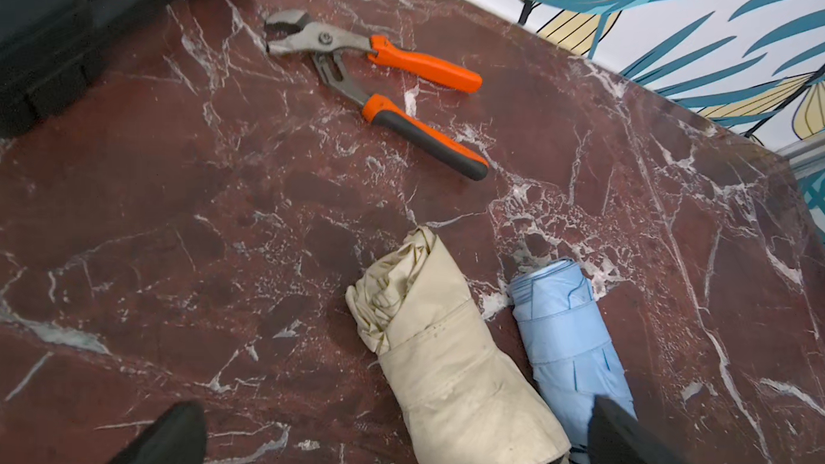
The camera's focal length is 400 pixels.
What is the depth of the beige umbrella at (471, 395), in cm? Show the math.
Physical span ≈ 6.8 cm
Endpoints: (410, 435), (516, 367)
Span in the image = √((516 - 410)² + (435 - 367)²) = 126 px
Depth = focal length · physical span / span in the image = 400 · 6.8 / 126 = 21.6 cm
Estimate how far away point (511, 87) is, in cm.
40.8
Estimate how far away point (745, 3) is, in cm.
45.3
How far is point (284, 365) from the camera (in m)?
0.22
